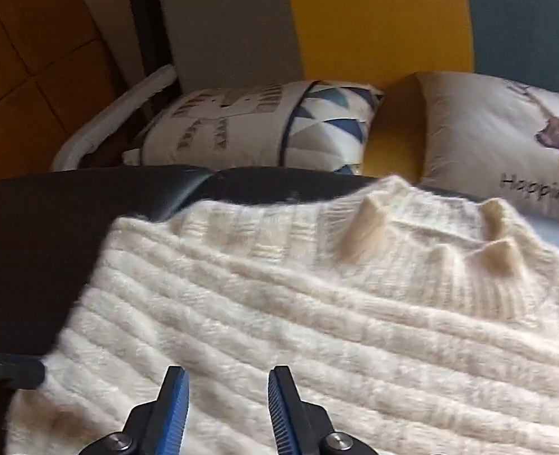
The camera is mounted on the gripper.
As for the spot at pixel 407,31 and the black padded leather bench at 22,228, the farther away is the spot at pixel 407,31.
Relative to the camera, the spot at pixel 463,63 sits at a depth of 24 inches.
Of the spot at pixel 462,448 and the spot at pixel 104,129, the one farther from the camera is the spot at pixel 104,129.
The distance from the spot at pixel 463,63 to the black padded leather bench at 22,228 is 34 inches.
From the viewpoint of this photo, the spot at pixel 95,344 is 6 inches away.
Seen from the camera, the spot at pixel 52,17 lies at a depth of 36 inches.
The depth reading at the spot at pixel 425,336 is 5 inches.
